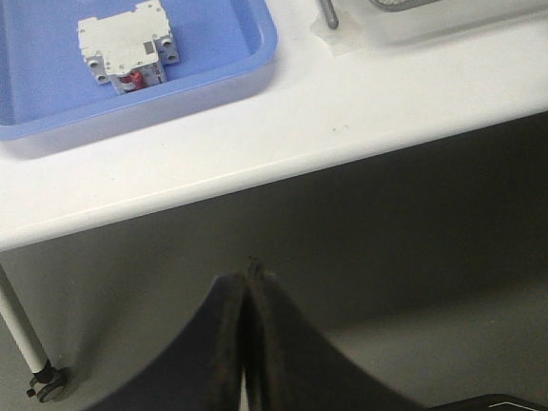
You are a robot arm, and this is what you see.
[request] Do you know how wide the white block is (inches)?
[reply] About 2.9 inches.
